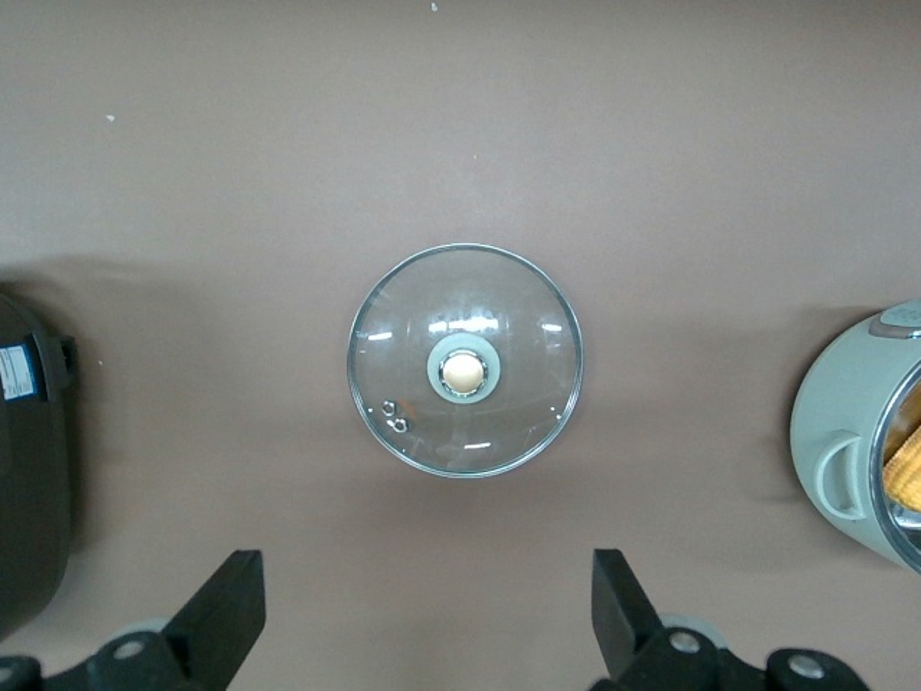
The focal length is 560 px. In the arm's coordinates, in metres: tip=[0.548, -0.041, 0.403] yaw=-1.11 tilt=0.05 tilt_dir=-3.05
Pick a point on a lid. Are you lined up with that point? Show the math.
Lid: at (465, 344)
Going straight down, the gripper lands at: (461, 367)
Offset right in the image ≈ 0.003 m
Offset up in the image ≈ 0.017 m
Image right, in the arm's axes = (cos(yaw), sin(yaw)) = (cos(-1.11), sin(-1.11)) = (0.445, -0.896)
Image up, in the arm's axes = (-sin(yaw), cos(yaw)) = (0.896, 0.445)
Move = offset right × image right + offset up × image up = 0.003 × (0.445, -0.896) + 0.017 × (0.896, 0.445) = (0.017, 0.005) m
Goal = tip + move = (0.548, -0.041) + (0.017, 0.005) = (0.565, -0.036) m
Length of the move = √(0.017² + 0.005²) = 0.018 m
Lined up (within 0.02 m)? 0.018 < 0.02, so yes
